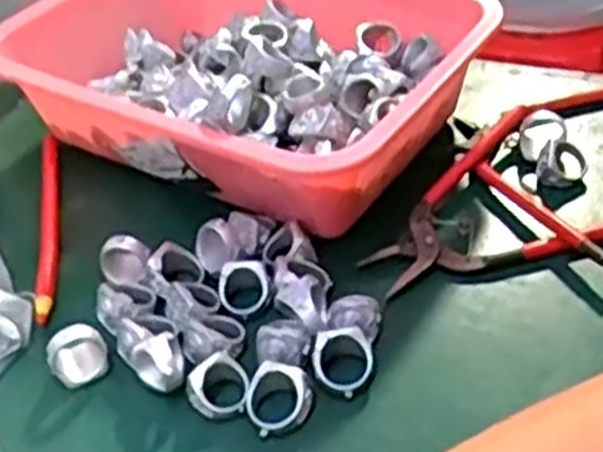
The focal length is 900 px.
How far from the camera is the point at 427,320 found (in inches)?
16.61

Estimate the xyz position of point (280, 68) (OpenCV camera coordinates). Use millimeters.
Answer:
(-11, -80, 455)

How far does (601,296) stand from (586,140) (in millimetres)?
113

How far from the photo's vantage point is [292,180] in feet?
1.40

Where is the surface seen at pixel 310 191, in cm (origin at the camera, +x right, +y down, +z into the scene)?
(0.4, -1.6, 42.9)

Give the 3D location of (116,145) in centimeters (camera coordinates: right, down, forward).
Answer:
(-10.2, -4.5, 50.6)

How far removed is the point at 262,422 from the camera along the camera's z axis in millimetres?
383

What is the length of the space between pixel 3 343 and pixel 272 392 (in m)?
0.13

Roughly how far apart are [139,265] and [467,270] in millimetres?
162

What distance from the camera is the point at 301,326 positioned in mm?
403

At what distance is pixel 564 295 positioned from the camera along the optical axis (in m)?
0.42

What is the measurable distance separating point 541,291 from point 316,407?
0.393ft

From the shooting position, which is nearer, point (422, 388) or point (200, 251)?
point (422, 388)

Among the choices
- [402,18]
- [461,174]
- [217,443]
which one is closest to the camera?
[217,443]

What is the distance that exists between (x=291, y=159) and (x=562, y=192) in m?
0.16

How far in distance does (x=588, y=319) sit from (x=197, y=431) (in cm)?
18.2

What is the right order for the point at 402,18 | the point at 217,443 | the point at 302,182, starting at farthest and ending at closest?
1. the point at 402,18
2. the point at 302,182
3. the point at 217,443

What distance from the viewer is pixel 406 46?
1.735ft

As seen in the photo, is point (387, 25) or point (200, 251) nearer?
point (200, 251)

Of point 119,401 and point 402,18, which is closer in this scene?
point 119,401

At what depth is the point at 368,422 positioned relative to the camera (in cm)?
38.4

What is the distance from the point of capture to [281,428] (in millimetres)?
381

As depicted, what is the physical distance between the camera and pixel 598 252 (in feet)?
1.38
